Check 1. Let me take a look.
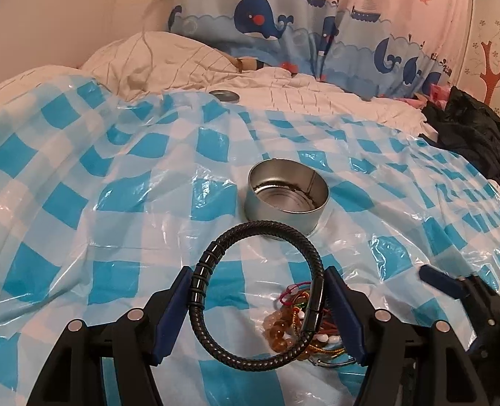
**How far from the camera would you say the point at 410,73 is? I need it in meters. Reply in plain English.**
Seen from the camera, the point at 410,73 lies at a depth of 0.936 metres.

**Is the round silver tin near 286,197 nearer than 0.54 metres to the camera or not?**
Yes

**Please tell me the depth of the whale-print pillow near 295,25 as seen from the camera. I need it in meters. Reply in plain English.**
Looking through the camera, the whale-print pillow near 295,25 is about 0.791 metres away.

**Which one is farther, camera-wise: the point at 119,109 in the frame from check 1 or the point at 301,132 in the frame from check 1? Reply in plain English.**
Of the point at 119,109 in the frame from check 1 and the point at 301,132 in the frame from check 1, the one with the larger depth is the point at 301,132 in the frame from check 1.

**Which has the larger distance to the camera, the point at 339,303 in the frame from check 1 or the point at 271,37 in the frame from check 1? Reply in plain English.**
Checking the point at 339,303 in the frame from check 1 against the point at 271,37 in the frame from check 1, the farther from the camera turns out to be the point at 271,37 in the frame from check 1.

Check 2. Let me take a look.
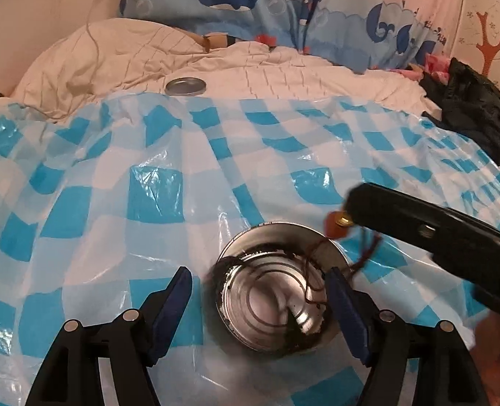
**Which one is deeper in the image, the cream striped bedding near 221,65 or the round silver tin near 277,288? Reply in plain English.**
Checking the round silver tin near 277,288 against the cream striped bedding near 221,65, the farther from the camera turns out to be the cream striped bedding.

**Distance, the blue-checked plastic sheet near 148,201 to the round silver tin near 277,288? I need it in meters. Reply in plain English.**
The distance separating the blue-checked plastic sheet near 148,201 and the round silver tin near 277,288 is roughly 0.132 metres.

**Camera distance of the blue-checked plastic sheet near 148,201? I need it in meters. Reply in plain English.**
The estimated depth of the blue-checked plastic sheet near 148,201 from the camera is 0.188 metres.

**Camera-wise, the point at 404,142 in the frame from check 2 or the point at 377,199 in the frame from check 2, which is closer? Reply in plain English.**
Comparing how far the point at 404,142 in the frame from check 2 and the point at 377,199 in the frame from check 2 are from the camera, the nearer is the point at 377,199 in the frame from check 2.

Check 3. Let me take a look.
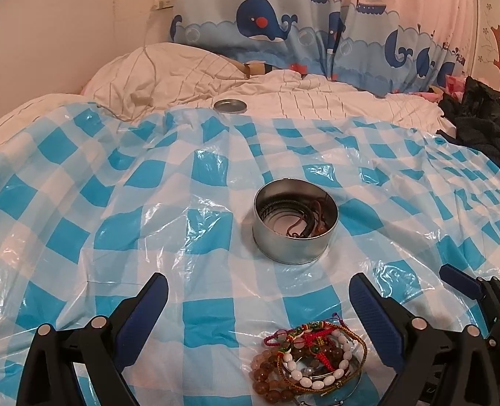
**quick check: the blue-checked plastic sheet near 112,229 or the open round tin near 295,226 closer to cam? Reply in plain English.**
The nearer to the camera, of the blue-checked plastic sheet near 112,229 and the open round tin near 295,226, is the blue-checked plastic sheet.

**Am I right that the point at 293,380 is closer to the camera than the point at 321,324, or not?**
Yes

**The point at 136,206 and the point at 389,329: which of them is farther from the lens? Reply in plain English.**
Between the point at 136,206 and the point at 389,329, the one lying at greater depth is the point at 136,206.

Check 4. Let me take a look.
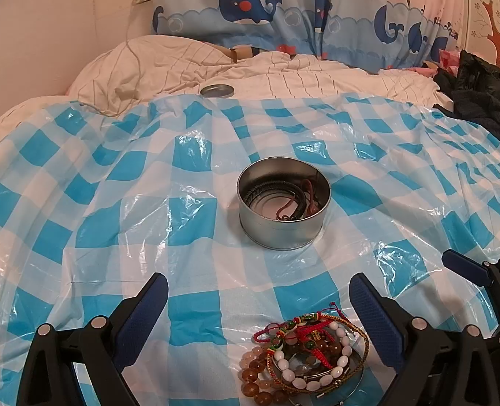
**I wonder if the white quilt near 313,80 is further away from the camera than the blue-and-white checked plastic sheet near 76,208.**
Yes

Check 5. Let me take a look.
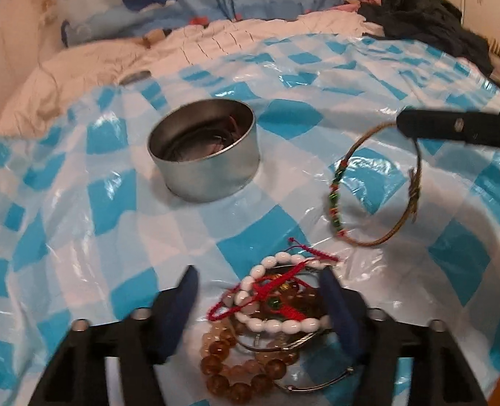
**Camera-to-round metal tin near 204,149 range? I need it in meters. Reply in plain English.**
Along the camera's viewing axis, the round metal tin near 204,149 is 0.228 metres out.

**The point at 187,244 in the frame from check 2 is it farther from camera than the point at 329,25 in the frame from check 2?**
No

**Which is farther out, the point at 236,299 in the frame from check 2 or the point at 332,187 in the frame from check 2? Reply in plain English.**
Seen from the camera, of the point at 236,299 in the frame from check 2 and the point at 332,187 in the frame from check 2 the further one is the point at 332,187 in the frame from check 2.

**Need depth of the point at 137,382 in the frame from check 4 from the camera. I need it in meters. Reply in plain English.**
Looking through the camera, the point at 137,382 in the frame from check 4 is about 0.118 metres away.

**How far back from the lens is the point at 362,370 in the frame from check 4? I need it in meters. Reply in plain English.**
The point at 362,370 in the frame from check 4 sits 0.127 metres from the camera.

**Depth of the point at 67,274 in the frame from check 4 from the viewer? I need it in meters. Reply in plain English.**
The distance between the lens and the point at 67,274 in the frame from check 4 is 0.170 metres.

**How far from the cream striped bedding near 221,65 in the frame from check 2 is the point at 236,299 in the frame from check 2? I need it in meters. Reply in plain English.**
Measured in 3D, the distance from the point at 236,299 in the frame from check 2 to the cream striped bedding near 221,65 in the frame from check 2 is 0.653 metres.

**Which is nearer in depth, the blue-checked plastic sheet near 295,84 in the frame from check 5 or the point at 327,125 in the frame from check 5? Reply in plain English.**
Depth-wise, of the blue-checked plastic sheet near 295,84 in the frame from check 5 and the point at 327,125 in the frame from check 5, the nearer is the point at 327,125 in the frame from check 5.

